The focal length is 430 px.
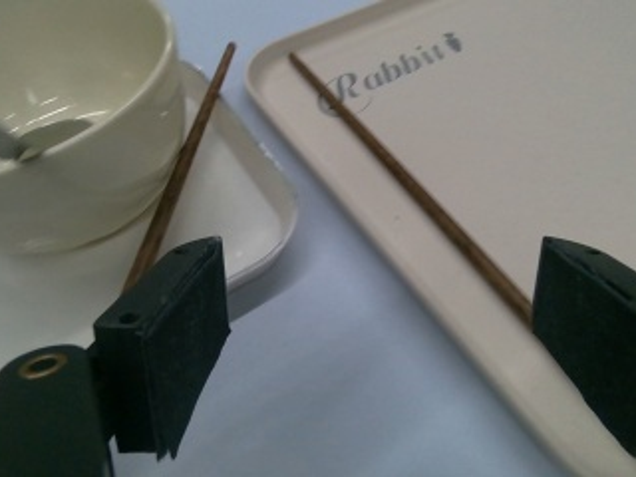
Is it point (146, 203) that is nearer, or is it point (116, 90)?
point (146, 203)

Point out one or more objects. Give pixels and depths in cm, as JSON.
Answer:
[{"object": "beige tray", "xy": [551, 150], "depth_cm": 19.7}]

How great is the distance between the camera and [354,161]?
0.200m

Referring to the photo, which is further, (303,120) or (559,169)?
(303,120)

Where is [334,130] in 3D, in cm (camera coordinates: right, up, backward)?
(0.9, 5.4, -21.3)

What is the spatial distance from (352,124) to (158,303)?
0.160m

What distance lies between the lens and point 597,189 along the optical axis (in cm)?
18.2

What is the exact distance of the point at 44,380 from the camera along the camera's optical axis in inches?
2.44

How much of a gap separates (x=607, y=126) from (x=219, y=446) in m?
0.221

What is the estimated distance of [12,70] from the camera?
194 mm

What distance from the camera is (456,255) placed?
169 millimetres

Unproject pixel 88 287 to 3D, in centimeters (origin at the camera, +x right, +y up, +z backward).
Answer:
(-9.0, -1.9, -17.2)

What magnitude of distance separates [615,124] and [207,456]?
0.230 metres

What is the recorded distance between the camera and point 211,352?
8.9 centimetres

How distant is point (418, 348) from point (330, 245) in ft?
0.178

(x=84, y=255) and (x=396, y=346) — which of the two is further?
(x=84, y=255)

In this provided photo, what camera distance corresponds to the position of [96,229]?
0.159 meters

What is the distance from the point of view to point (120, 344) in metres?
0.066
